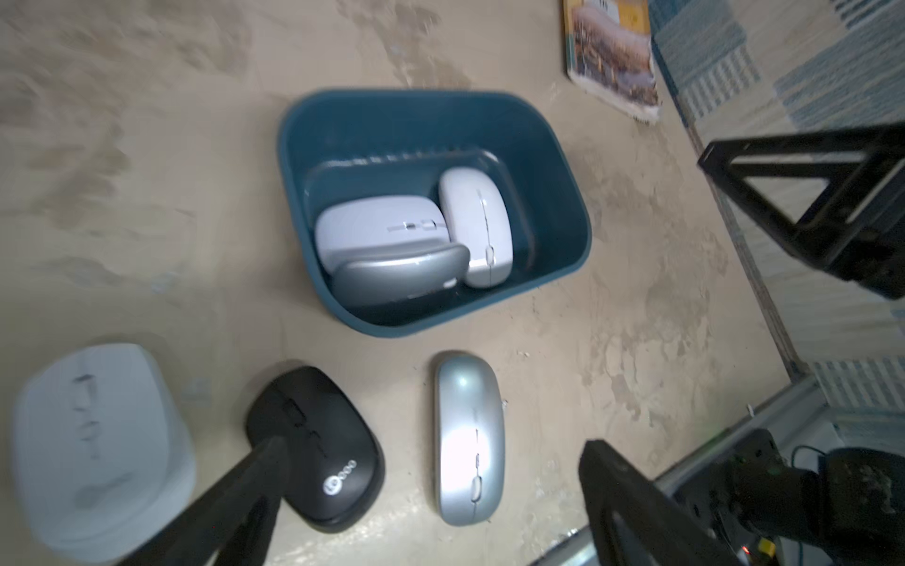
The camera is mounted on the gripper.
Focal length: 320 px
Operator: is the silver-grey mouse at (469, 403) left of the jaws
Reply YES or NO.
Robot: NO
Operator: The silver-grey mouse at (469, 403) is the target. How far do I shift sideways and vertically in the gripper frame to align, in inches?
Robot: Move 0.9 inches right and 4.0 inches down.
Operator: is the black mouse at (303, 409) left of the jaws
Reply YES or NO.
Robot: YES
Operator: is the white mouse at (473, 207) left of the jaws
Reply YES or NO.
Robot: NO
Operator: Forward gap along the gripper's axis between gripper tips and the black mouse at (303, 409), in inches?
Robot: Around 3.0 inches forward.
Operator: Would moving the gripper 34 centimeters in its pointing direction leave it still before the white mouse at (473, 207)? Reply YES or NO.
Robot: NO
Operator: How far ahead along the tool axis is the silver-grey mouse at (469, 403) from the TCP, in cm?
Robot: Approx. 11.0 centimeters.
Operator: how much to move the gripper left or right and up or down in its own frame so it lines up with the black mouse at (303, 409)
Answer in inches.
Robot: Move 3.3 inches left and 2.7 inches down.
